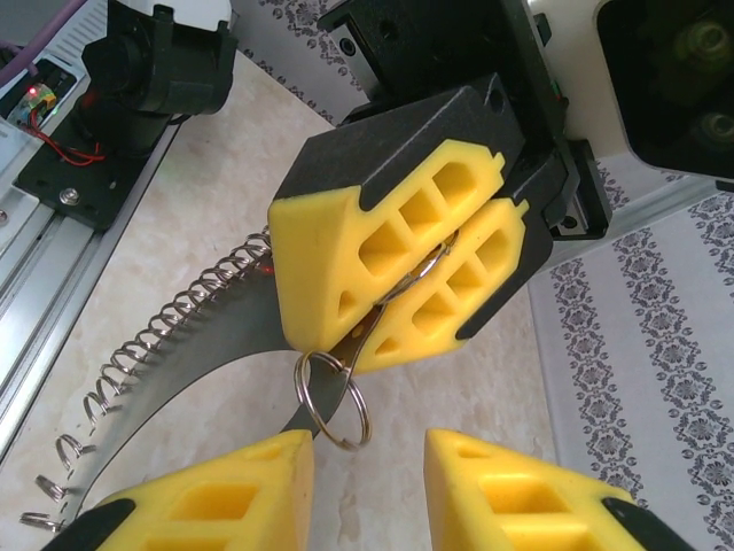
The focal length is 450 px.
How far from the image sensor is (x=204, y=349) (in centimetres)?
16.7

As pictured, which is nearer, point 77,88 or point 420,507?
point 77,88

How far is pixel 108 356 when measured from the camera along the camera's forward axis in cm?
33.2

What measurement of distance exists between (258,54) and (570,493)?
723 mm

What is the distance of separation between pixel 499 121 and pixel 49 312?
33.7cm

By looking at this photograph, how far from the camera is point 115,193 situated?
1.246 ft

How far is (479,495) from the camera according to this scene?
0.066m

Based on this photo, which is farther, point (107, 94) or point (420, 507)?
point (420, 507)

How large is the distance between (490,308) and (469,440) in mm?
46

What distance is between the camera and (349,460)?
44.6 centimetres

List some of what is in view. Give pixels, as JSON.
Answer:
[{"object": "band", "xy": [208, 344]}]

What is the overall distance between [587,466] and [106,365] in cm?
72.4

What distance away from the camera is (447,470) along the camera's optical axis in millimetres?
72

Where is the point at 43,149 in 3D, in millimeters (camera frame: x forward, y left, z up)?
(352, 256, 103)

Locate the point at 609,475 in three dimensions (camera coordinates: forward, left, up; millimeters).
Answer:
(701, -381, -307)

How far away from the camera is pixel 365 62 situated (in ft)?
0.442

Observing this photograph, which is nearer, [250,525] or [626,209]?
[250,525]

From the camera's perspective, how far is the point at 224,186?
1.564 feet
